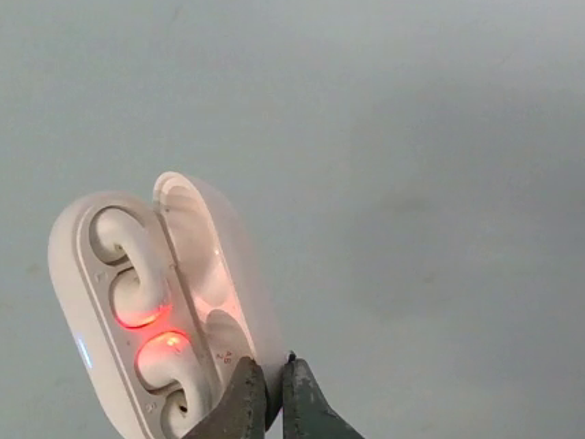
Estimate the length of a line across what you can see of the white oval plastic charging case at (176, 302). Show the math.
Actual size: about 4.6 cm
Edges: (77, 344), (255, 270)
Apparent size = sqrt((255 - 77)^2 + (344 - 270)^2) = 193 px
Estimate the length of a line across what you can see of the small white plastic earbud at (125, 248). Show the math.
Actual size: about 2.8 cm
Edges: (112, 207), (149, 323)
Apparent size = sqrt((149 - 112)^2 + (323 - 207)^2) = 122 px
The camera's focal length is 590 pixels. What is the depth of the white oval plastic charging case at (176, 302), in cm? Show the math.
Distance from the camera = focal length * actual size / apparent size = 590 * 4.6 / 193 = 14.1 cm
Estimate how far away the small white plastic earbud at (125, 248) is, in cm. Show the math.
Distance from the camera = focal length * actual size / apparent size = 590 * 2.8 / 122 = 13.5 cm
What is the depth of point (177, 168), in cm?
29.9
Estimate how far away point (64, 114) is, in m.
0.275
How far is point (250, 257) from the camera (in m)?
0.135
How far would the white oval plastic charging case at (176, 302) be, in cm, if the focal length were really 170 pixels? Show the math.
Distance from the camera = focal length * actual size / apparent size = 170 * 4.6 / 193 = 4.1 cm
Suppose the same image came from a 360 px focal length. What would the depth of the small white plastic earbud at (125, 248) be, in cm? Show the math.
Distance from the camera = focal length * actual size / apparent size = 360 * 2.8 / 122 = 8.3 cm
